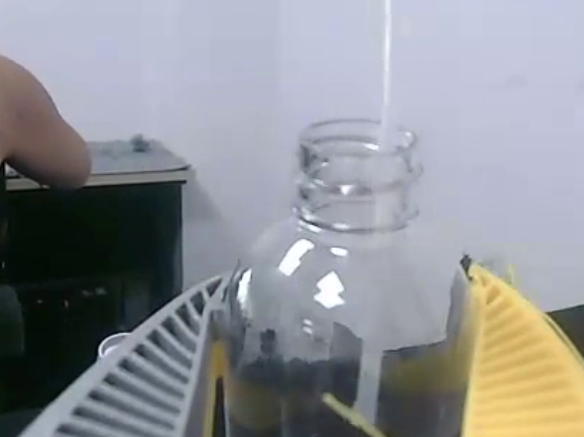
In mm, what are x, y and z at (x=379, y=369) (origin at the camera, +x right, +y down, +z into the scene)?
(14, 25, 108)

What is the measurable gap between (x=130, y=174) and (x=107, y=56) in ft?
1.26

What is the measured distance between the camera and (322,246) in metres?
0.11

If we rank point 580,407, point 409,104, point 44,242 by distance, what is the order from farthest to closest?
1. point 44,242
2. point 409,104
3. point 580,407

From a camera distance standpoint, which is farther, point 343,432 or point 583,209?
point 583,209

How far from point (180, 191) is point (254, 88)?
14.42 inches

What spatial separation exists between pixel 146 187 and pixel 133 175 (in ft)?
0.28

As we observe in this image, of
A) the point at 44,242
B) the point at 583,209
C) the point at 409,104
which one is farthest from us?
the point at 44,242

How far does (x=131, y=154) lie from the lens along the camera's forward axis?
183.8 centimetres

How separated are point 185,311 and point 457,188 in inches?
40.52

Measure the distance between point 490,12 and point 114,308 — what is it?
4.123ft

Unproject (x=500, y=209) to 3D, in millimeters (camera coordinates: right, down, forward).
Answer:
(333, -13, 1019)

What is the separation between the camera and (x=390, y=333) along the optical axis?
0.354ft

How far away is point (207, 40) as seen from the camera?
182.2 centimetres

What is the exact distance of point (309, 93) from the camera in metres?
1.54

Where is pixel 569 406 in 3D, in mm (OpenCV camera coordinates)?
(39, 26, 91)

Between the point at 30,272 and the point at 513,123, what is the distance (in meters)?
1.28

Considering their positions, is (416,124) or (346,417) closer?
(346,417)

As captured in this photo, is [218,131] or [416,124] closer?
[416,124]

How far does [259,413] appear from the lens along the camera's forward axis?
0.375 ft

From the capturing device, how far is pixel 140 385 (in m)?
0.10

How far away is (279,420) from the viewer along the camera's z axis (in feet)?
0.37

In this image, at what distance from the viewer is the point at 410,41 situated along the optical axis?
1.17 m
